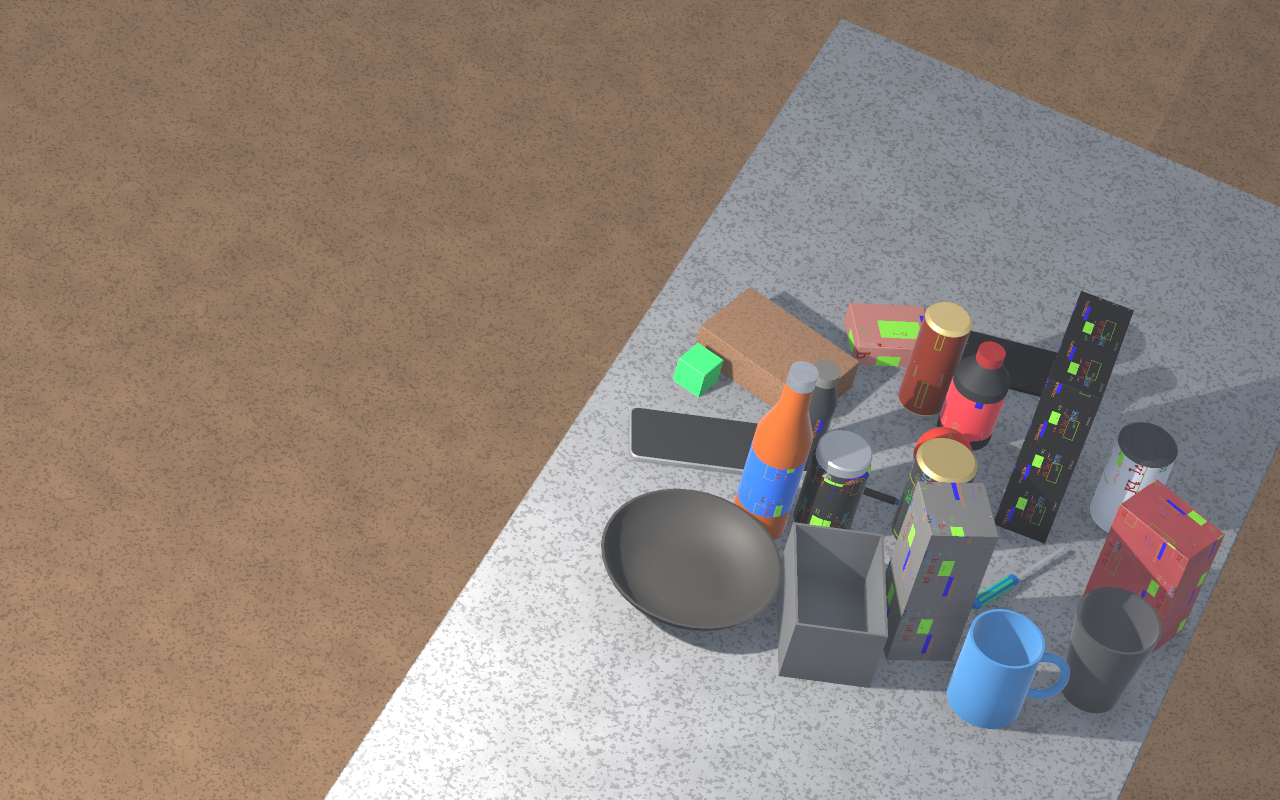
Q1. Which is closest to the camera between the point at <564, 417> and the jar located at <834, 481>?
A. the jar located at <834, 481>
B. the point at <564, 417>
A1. A

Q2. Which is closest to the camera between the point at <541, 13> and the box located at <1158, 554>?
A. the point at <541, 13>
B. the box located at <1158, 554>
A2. B

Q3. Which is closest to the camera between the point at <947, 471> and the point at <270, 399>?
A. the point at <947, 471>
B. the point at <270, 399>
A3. A

